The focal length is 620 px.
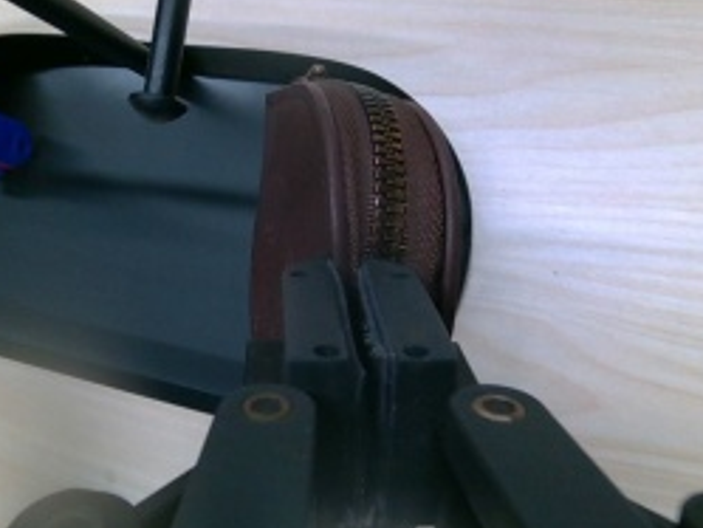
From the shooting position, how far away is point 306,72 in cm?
25.9

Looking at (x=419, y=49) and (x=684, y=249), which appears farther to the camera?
(x=419, y=49)

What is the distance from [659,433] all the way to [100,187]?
0.268 meters

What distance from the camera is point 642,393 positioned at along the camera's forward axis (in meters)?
0.248

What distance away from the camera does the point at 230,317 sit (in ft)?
0.916

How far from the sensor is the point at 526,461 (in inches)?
2.49

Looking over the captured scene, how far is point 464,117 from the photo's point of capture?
26.6 centimetres

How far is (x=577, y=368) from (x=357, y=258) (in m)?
0.148

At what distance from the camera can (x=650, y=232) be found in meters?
0.251

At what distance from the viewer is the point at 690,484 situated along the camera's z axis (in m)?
0.243

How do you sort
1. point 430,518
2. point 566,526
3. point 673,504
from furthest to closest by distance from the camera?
point 673,504, point 430,518, point 566,526

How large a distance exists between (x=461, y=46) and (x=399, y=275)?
0.186 metres

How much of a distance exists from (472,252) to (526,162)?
0.043 m

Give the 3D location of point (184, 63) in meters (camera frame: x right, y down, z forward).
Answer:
(-0.077, -0.092, 0.276)

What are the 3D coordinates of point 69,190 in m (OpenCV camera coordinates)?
(-0.144, -0.037, 0.299)

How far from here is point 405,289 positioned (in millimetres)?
103

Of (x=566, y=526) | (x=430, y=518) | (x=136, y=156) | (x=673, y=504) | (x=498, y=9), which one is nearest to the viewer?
(x=566, y=526)

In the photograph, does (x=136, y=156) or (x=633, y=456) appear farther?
(x=136, y=156)

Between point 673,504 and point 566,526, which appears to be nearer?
point 566,526

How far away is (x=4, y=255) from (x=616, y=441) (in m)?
0.300

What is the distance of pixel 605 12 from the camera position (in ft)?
0.846

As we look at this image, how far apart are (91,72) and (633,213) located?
0.845 feet

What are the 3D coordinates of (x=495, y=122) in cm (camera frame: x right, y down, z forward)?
(5.9, -5.9, 26.4)
